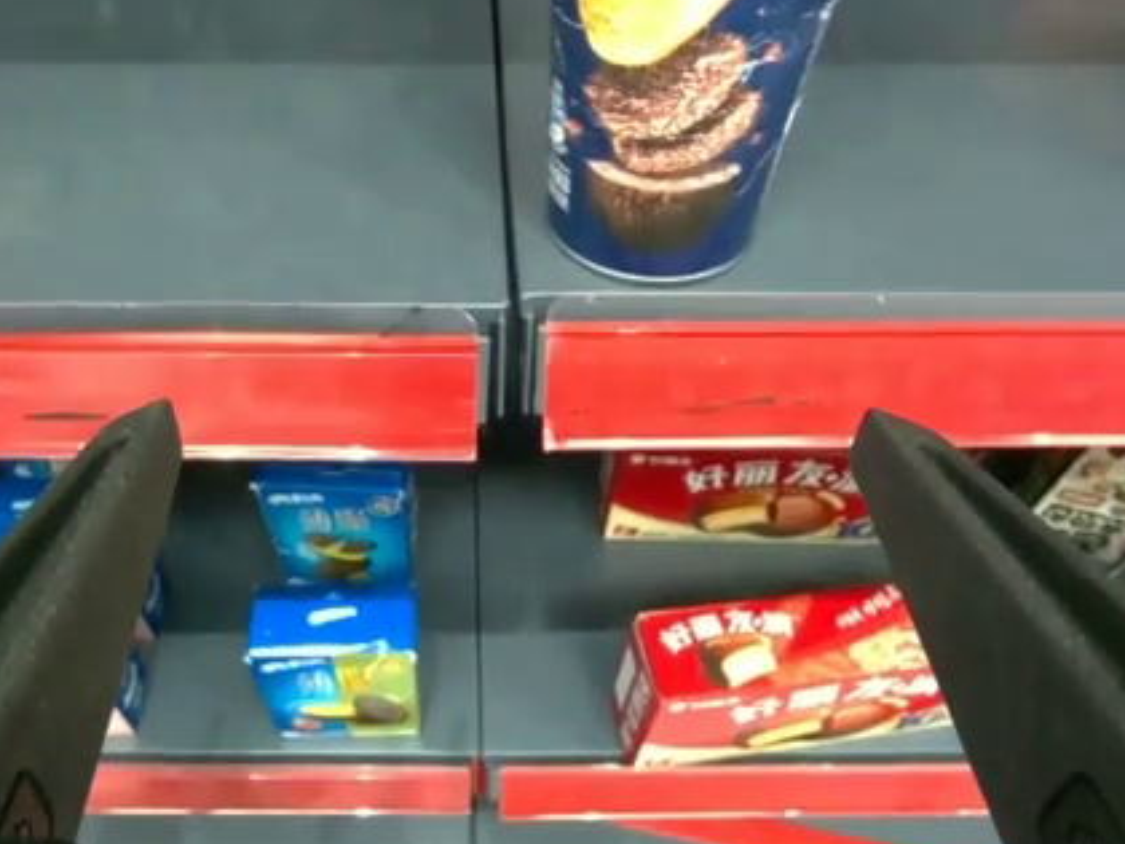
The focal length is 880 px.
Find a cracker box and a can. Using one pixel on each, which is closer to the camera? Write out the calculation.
Cracker box: pixel (764, 673), depth ≈ 49.4 cm
Can: pixel (681, 49), depth ≈ 20.6 cm
Comparison: 20.6 < 49.4
Closer: can
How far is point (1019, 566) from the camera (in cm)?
9.1
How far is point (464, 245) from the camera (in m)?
0.28
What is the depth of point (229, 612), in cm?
64.4
